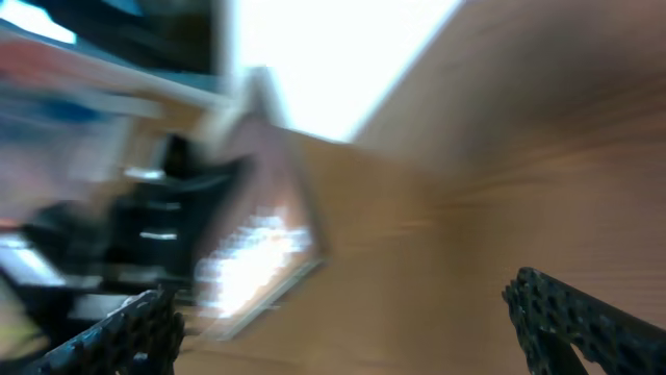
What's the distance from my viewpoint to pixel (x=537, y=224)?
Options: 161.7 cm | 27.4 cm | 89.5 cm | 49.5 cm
27.4 cm
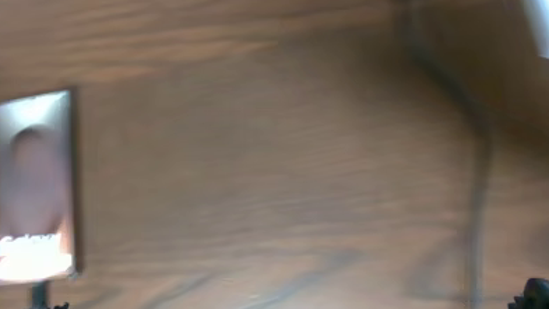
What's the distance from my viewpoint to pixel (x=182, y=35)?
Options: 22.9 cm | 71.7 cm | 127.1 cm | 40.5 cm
40.5 cm
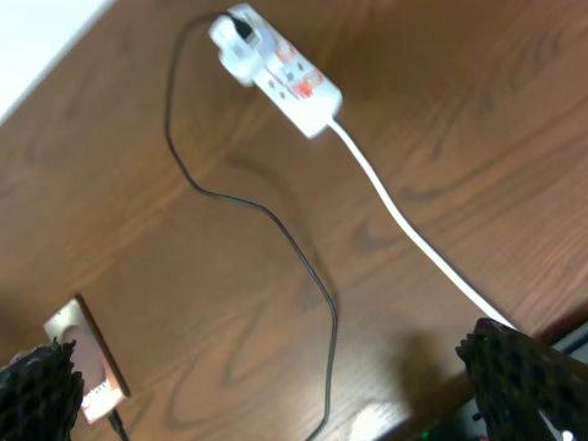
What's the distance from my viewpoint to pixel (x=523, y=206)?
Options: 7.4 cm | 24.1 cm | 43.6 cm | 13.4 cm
43.6 cm
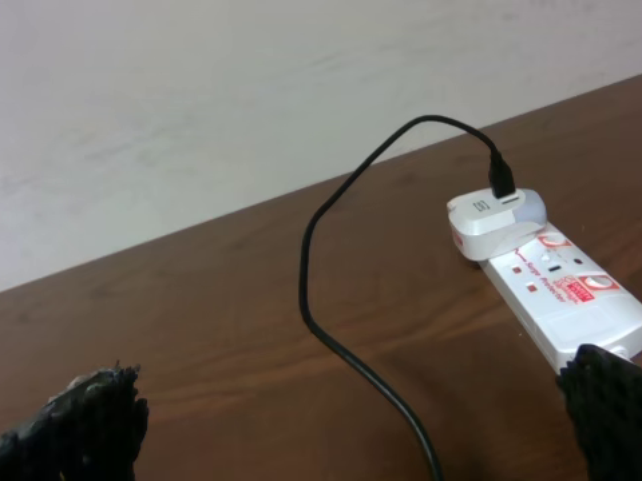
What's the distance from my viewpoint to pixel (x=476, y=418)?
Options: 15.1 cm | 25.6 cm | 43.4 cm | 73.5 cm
25.6 cm
